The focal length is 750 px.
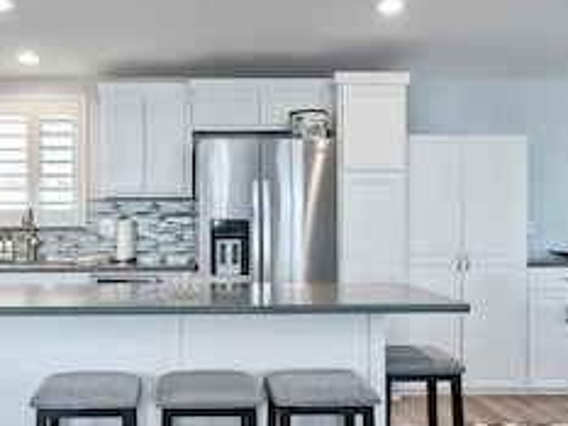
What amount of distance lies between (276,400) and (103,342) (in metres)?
0.80

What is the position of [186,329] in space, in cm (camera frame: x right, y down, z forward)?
(-42, 49, 312)

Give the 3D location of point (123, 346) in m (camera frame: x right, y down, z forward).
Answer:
(-0.68, 0.56, 3.09)

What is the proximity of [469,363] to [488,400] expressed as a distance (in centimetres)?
29

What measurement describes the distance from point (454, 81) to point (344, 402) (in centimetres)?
398

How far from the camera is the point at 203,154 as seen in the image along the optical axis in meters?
5.11

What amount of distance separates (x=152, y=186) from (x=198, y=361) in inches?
98.0

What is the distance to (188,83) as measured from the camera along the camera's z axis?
5.37 meters

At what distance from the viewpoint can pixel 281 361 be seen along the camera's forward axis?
10.4 ft

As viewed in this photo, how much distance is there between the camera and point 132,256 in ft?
18.4

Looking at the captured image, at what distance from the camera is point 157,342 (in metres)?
3.11

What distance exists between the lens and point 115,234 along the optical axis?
18.8 ft

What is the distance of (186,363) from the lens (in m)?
3.12

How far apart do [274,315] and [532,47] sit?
3461mm

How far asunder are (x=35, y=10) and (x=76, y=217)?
5.52 ft

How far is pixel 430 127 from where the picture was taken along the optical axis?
6.14 metres

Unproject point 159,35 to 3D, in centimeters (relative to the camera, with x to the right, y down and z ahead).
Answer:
(-84, -118, 493)

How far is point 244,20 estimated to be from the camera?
4.78m
